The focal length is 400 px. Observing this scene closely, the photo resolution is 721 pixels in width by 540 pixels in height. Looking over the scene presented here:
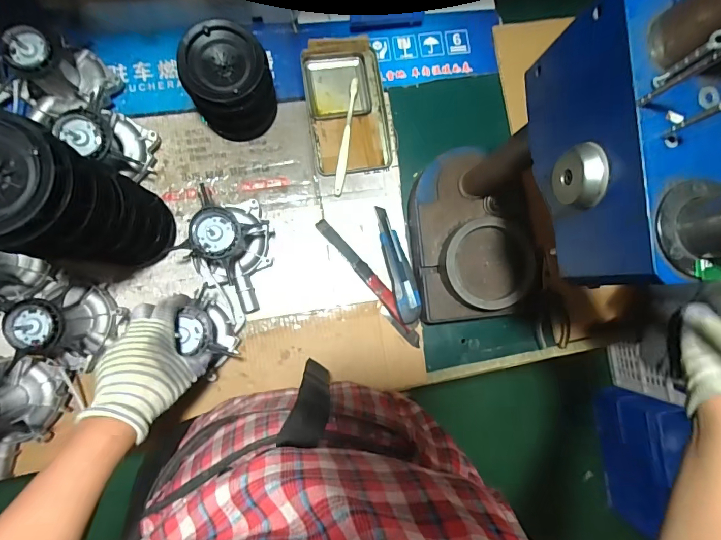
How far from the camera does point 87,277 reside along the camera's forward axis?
0.540 m

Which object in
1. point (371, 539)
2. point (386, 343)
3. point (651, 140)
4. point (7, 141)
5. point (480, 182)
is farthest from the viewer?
point (386, 343)

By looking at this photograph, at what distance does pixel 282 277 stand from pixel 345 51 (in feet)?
1.174

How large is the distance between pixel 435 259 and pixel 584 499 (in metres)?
1.311

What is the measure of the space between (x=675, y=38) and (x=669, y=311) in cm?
35.0

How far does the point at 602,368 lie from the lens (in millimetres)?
1379

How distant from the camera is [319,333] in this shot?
0.591 meters

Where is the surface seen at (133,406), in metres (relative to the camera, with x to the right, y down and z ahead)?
(-0.220, 0.132, 0.384)

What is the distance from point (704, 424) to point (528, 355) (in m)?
0.272

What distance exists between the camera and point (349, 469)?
0.702 ft

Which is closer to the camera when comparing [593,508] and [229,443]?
[229,443]

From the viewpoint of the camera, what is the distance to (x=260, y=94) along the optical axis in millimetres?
499

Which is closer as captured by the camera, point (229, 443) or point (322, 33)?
point (229, 443)

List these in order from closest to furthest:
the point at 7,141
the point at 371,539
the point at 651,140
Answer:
the point at 371,539 < the point at 651,140 < the point at 7,141

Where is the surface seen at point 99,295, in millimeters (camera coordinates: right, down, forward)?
(-351, 34, 534)

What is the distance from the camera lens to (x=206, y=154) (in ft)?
1.935

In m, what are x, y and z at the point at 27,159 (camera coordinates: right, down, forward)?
(-0.258, -0.086, 0.308)

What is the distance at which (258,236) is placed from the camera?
1.870 ft

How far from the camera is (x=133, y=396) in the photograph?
38.8 centimetres

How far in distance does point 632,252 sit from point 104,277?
615mm

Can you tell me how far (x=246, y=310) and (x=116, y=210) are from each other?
0.215 metres

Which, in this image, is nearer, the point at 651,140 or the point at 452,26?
the point at 651,140

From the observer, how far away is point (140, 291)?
56.5 centimetres
